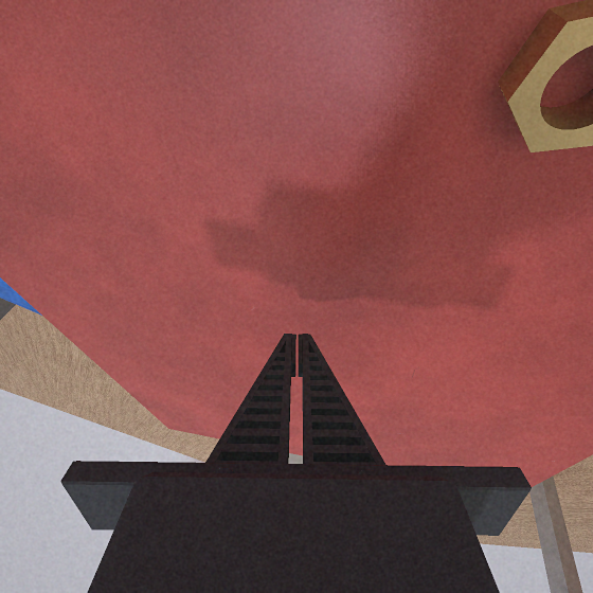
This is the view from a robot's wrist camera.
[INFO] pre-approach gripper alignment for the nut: 5.0 cm to the right, 9.6 cm up
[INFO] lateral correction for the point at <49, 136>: 9.4 cm to the left
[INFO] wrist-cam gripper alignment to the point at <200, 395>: 9.0 cm to the left, 14.4 cm down
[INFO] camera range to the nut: 7.0 cm
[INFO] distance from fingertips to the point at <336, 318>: 3.4 cm
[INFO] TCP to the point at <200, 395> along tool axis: 9.7 cm
